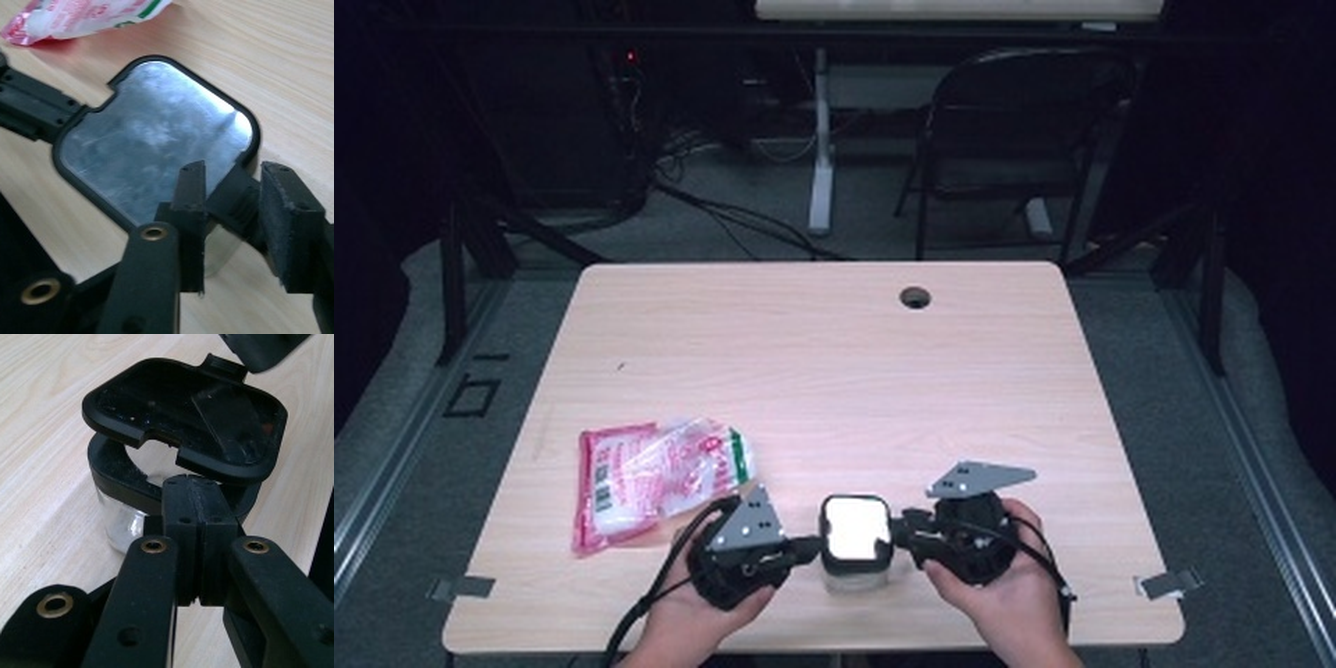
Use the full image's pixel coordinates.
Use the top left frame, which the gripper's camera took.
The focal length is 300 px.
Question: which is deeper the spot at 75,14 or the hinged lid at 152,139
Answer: The spot at 75,14

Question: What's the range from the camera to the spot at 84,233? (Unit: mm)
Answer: 232 mm

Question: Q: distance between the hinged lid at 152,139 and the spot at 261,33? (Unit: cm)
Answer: 19.8 cm

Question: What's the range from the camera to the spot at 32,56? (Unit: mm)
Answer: 349 mm

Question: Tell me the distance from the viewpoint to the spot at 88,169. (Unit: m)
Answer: 0.144 m

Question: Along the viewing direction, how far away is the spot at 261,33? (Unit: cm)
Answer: 27.8 cm

